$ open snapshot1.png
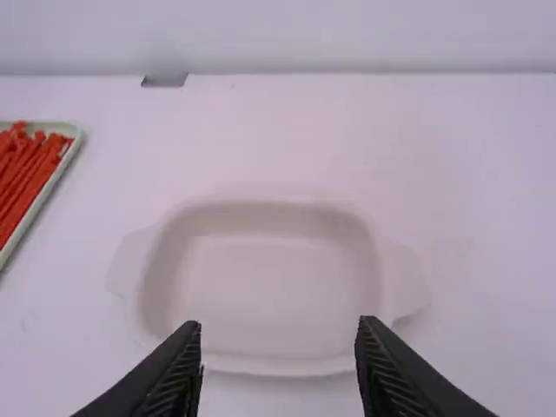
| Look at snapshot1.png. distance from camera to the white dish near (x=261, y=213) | 311 mm |
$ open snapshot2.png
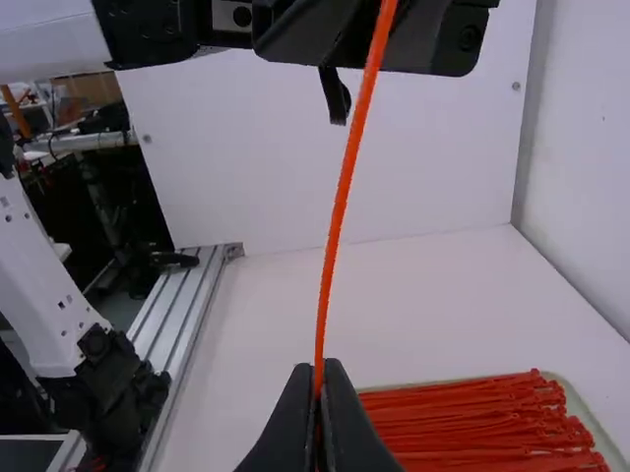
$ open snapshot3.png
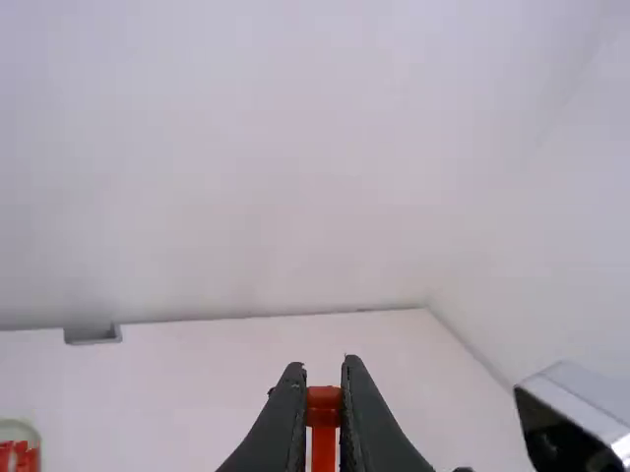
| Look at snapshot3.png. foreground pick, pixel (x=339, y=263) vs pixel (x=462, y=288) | pixel (x=339, y=263) |
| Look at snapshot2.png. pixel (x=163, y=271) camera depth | 816 mm |
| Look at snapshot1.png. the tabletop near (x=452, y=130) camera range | 401 mm |
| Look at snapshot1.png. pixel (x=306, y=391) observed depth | 243 mm |
